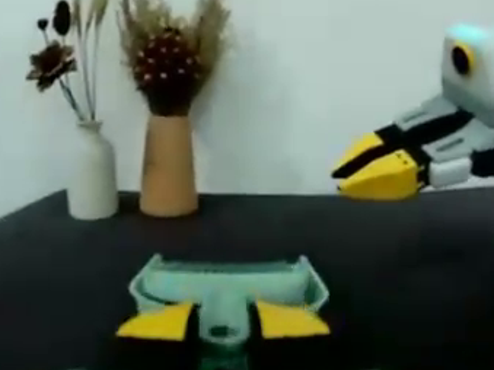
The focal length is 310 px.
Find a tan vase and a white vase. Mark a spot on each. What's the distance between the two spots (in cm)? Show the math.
Tan vase: pixel (168, 168), depth ≈ 41.0 cm
White vase: pixel (92, 178), depth ≈ 38.9 cm
Offset across the image ≈ 10.4 cm
Depth offset = 41.0 − 38.9 = 2.1 cm
Straight-line distance = √(offset across the image² + depth offset²) = √(10.4² + 2.1²) = 10.6 cm
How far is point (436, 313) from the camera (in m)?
0.170
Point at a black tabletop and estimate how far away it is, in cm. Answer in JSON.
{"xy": [445, 287], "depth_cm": 20.2}
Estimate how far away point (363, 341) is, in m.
0.158
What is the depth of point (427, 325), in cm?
16.0
